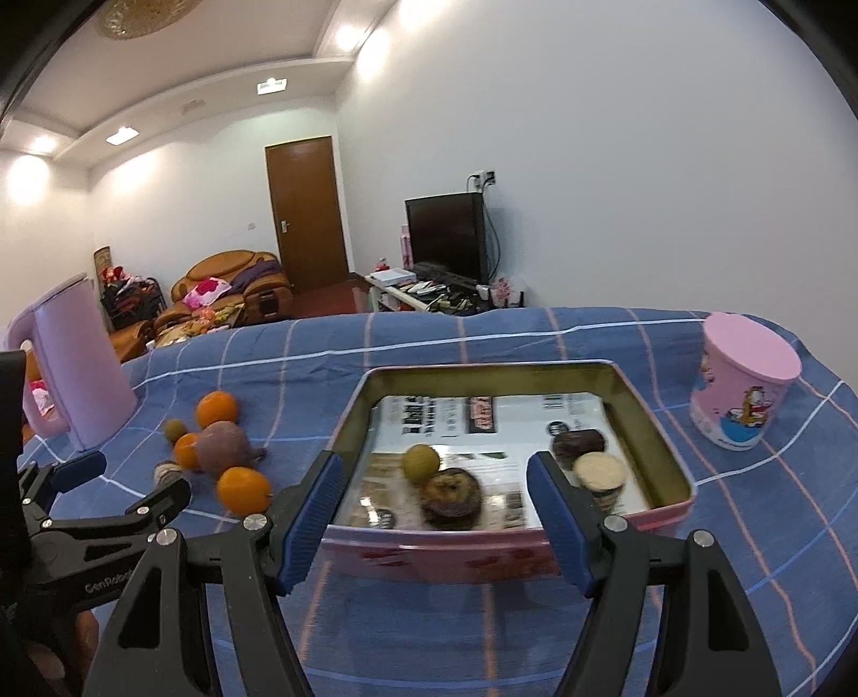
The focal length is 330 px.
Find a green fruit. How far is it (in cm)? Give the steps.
Position in the image: (421, 462)
Opposite edges: (404, 476), (435, 450)
Size in pixels = √((435 - 404)² + (476 - 450)²) = 40 px
Actual size ≈ 2.7 cm
Depth = focal length × actual size / size in pixels = 330 × 2.7 / 40 = 22.3 cm
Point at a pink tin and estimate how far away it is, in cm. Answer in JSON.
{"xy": [670, 467], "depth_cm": 14.2}
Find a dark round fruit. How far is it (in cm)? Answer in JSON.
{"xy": [449, 497], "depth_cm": 17.2}
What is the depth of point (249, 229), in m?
3.40
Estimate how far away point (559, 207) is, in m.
1.13
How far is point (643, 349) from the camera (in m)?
0.27
